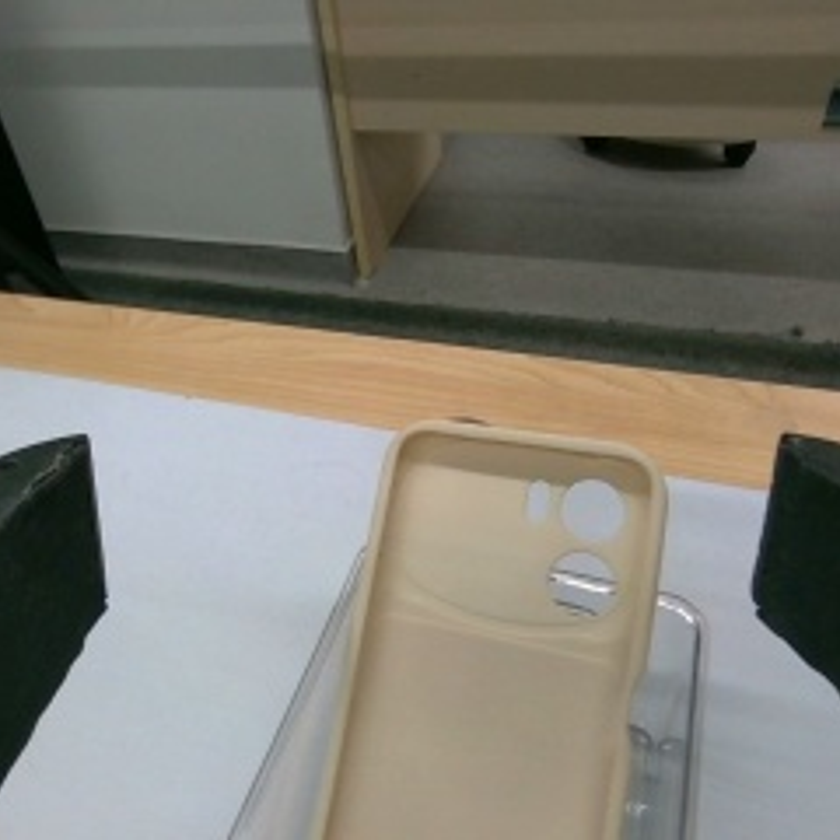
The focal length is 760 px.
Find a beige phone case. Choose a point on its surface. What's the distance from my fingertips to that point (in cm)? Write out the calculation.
Where the fingertips would meet: at (421, 476), depth ~ 11.2 cm
Beige phone case: at (516, 540), depth ~ 22.1 cm
Ahead = object depth - fingertip depth = 22.1 - 11.2 = 10.9 cm
Right of the fingertips ~ 3.6 cm
Down from the fingertips ~ 2.7 cm
Total distance = sqrt(ahead**2 + right**2 + down**2) = sqrt(10.9**2 + 3.6**2 + 2.7**2) = 11.8 cm
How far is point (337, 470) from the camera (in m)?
0.36
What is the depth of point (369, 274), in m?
1.65
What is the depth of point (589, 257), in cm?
160.1
